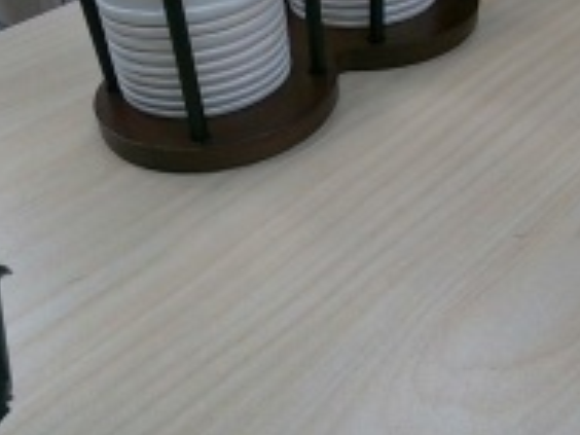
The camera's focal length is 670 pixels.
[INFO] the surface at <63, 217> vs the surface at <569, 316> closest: The surface at <569, 316>
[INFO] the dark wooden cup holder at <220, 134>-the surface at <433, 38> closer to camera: The dark wooden cup holder at <220, 134>
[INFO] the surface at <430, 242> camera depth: 9 inches
